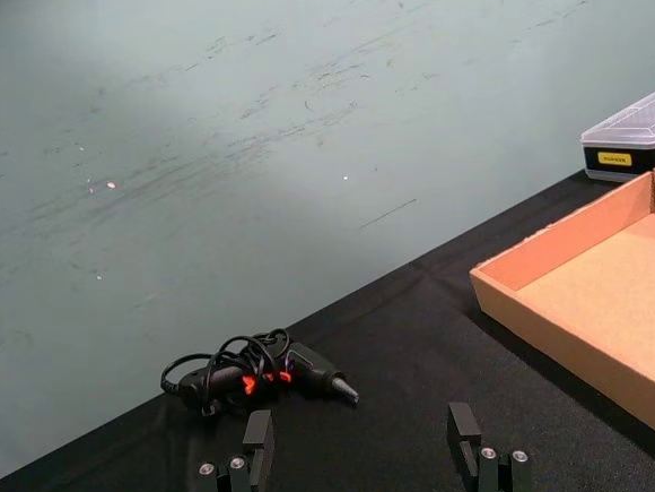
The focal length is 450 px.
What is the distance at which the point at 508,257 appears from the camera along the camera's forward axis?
14.03 inches

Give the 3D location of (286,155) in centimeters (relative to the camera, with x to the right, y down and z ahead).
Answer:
(-6.3, -13.9, 68.9)

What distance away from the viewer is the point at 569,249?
373mm

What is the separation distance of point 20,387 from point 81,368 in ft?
0.289

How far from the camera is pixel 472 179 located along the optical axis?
79.3 cm

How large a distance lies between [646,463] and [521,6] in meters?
0.730

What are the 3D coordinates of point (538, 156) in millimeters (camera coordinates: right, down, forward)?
(395, -167, 818)

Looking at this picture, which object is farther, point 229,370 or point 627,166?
point 627,166

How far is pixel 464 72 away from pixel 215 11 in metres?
0.400

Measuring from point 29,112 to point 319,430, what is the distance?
0.558m

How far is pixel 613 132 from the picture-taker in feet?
1.491

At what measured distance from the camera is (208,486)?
0.147 meters

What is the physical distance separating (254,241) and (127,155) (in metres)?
0.221

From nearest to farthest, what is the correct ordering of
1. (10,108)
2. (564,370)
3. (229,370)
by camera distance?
(564,370) → (229,370) → (10,108)

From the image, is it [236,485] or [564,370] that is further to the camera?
[564,370]

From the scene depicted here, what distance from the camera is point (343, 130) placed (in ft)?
2.303

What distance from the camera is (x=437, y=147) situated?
0.755m

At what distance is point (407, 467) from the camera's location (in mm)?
266

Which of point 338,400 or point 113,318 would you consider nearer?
point 338,400

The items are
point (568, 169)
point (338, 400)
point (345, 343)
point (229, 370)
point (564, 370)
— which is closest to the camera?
point (564, 370)

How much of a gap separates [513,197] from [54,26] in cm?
76.7

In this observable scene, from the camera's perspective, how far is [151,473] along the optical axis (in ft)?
1.144

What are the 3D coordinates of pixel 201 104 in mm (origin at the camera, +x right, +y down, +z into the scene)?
(-179, -201, 638)
